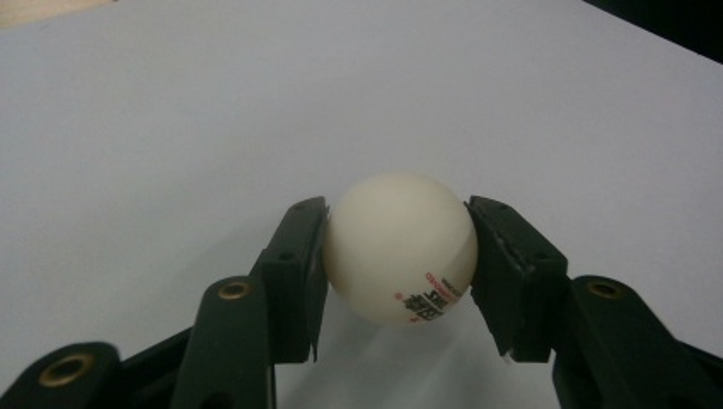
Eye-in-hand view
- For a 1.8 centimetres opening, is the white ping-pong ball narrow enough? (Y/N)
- N
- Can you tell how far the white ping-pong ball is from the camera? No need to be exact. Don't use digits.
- seven centimetres
